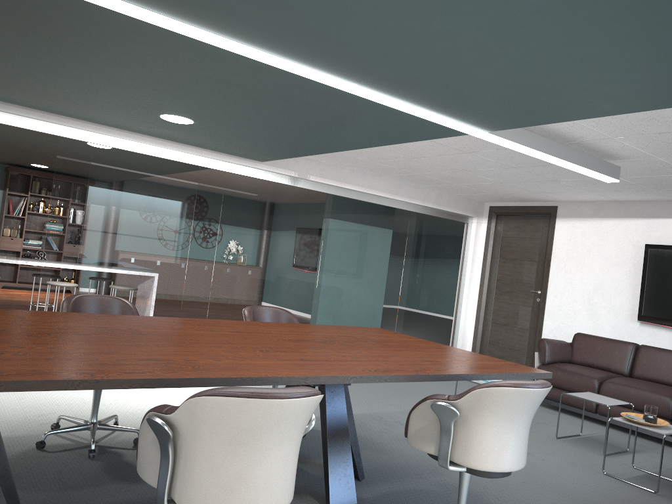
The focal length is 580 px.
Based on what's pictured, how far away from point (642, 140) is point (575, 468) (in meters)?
2.21

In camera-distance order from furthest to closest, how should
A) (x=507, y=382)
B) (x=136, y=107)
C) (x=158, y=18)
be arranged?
(x=136, y=107)
(x=158, y=18)
(x=507, y=382)

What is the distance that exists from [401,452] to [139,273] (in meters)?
3.02

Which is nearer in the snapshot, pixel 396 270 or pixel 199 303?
pixel 199 303

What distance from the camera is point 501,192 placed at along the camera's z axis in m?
6.93

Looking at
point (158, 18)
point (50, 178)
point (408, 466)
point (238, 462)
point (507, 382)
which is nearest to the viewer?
point (238, 462)

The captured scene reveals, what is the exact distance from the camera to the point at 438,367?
8.60ft

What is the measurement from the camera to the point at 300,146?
4.80m

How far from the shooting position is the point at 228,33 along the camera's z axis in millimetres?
2491

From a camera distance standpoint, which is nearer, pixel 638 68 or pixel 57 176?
pixel 638 68

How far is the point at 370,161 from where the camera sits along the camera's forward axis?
5964mm

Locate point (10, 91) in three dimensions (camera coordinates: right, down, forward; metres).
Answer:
(-2.32, -1.15, 4.16)

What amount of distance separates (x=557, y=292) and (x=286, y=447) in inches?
236

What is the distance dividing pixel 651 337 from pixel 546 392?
177 inches

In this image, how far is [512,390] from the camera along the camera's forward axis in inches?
85.1

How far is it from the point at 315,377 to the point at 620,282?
5.34 m

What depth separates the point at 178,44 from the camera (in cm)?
271

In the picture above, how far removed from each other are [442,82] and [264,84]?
100 cm

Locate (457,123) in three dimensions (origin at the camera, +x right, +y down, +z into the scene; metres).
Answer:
(0.72, -0.76, 3.43)

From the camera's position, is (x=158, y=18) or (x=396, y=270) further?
(x=396, y=270)

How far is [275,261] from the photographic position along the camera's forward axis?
6220 mm

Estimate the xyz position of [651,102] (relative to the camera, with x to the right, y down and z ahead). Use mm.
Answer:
(1451, -687, 2679)

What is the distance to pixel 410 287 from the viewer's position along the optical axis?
740 cm
